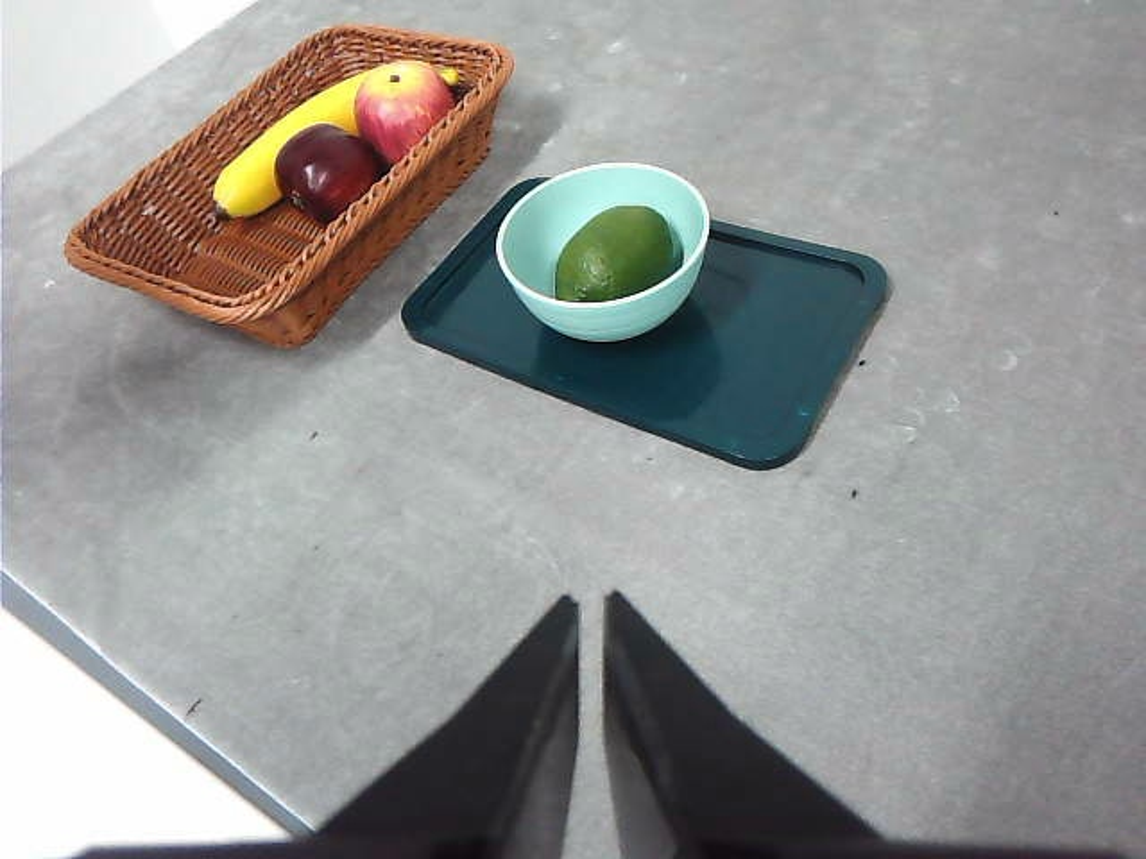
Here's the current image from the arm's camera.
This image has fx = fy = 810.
Input: which one is more distant the teal bowl or the banana
Reply in plain English.
Output: The banana is further.
Input: narrower than 5.4 cm, the red-orange apple?
Output: nope
Input: What's the depth to the dark purple fruit? No need to be exact. Reply in plain English.
Output: Somewhere near 53 cm.
Input: What's the camera depth reading for the dark-green avocado? No need to be exact. Reply in plain English.
Output: Close to 44 cm.
